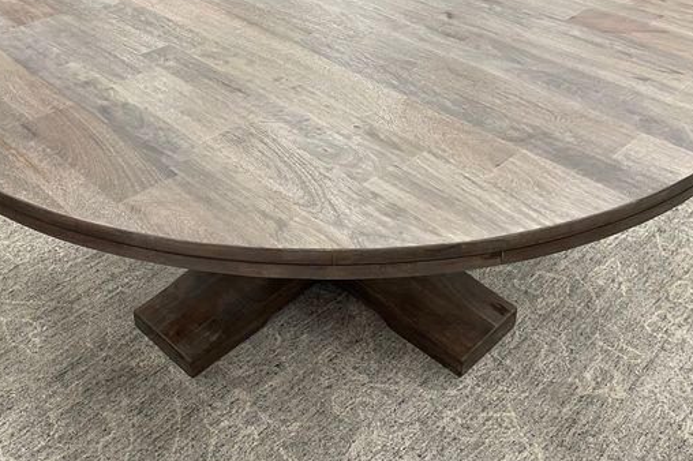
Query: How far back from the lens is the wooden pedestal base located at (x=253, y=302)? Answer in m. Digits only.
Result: 2.76
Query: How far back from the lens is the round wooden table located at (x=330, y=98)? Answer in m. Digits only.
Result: 2.22
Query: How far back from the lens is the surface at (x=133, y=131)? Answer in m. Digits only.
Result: 2.16
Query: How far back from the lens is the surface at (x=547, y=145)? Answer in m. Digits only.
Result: 2.11
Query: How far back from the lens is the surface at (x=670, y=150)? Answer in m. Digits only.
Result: 2.09
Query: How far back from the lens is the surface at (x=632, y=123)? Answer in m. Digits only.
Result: 2.15
